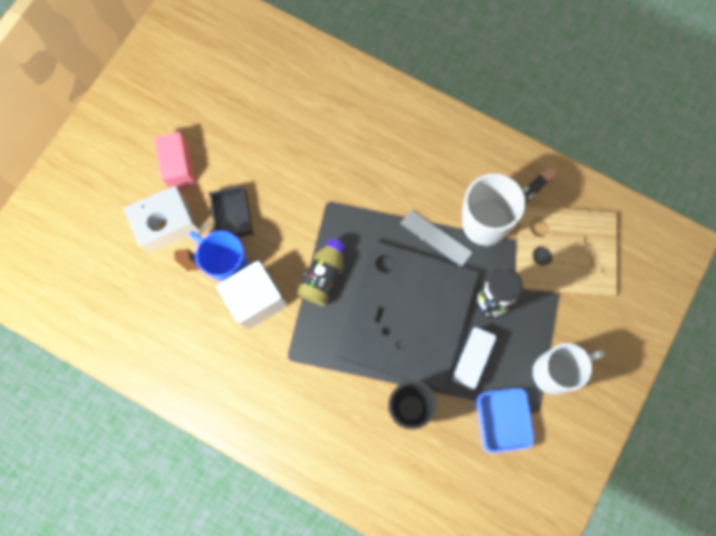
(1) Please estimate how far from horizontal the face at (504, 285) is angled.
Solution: 0 degrees
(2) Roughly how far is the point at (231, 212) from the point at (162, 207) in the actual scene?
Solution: 4 inches
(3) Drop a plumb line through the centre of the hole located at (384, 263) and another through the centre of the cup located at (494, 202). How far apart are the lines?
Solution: 7 inches
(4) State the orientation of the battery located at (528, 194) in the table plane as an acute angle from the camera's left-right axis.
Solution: 42 degrees
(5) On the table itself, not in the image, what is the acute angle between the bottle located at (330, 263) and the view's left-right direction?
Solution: 65 degrees
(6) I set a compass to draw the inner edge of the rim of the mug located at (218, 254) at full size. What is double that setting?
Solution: 3 inches
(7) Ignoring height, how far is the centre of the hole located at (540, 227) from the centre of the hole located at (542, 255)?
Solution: 2 inches
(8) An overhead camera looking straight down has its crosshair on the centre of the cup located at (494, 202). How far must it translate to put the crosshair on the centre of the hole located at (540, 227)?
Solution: 4 inches
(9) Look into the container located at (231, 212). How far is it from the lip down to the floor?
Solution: 1 inch
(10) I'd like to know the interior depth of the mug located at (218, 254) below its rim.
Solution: 3 inches
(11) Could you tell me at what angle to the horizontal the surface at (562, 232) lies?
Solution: 0 degrees
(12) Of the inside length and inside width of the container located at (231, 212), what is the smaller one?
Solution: 2 inches
